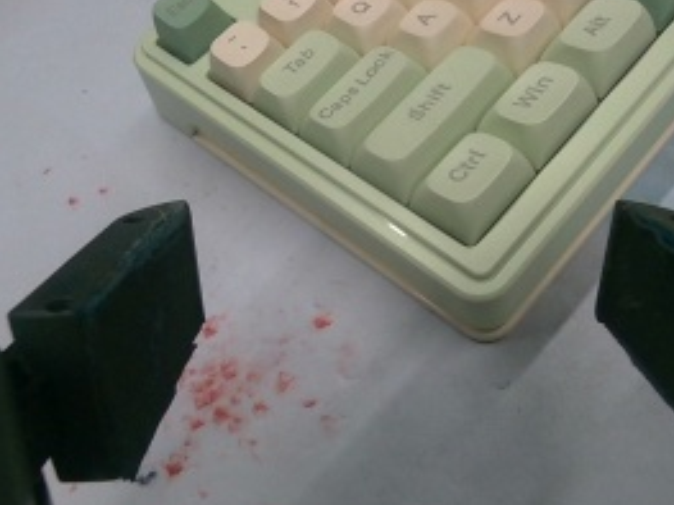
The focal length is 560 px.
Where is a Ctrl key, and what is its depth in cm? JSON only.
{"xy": [483, 175], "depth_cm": 11.5}
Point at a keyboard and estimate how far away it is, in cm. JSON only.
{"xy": [444, 101], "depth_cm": 12.6}
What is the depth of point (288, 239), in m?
0.159
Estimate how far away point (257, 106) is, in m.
0.148
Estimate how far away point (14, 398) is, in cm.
6.5
